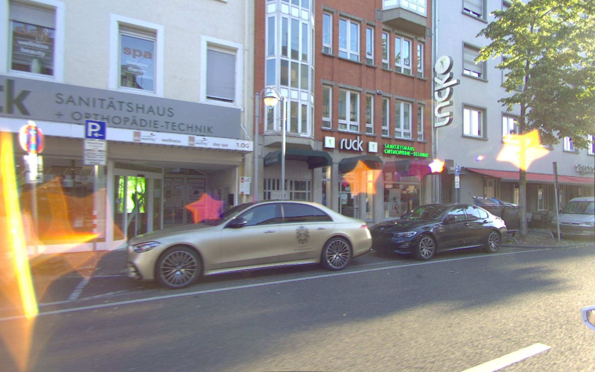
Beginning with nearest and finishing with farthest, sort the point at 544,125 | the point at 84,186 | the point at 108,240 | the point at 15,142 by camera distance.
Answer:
the point at 15,142 → the point at 108,240 → the point at 544,125 → the point at 84,186

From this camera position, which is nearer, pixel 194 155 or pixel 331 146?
pixel 194 155

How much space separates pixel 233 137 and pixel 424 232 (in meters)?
6.54

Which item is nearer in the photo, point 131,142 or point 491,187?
point 131,142

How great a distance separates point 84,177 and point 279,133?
348 inches

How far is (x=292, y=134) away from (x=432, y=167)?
6.90 m

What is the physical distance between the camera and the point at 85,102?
22.9ft

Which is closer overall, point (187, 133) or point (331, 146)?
point (187, 133)

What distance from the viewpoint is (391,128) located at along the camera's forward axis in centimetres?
1340

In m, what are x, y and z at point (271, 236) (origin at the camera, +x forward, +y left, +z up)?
(5.94, 0.54, -0.90)

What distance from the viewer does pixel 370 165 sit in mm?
11689

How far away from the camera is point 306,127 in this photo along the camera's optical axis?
1104cm

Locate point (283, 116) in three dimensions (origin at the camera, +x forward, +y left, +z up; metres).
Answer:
(9.07, 0.50, 2.05)

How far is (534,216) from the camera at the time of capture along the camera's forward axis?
17020 mm

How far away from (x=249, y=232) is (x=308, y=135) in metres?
6.03

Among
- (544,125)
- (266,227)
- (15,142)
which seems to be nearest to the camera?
(266,227)

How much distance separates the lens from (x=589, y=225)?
1208 centimetres

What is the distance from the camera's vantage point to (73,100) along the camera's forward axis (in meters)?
7.24

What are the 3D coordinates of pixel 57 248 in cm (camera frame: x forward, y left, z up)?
(804, 639, -153)

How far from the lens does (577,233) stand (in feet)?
44.8

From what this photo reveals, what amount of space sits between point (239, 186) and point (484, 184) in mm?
13875

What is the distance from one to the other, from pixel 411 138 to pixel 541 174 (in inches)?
346

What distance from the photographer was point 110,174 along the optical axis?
868 centimetres
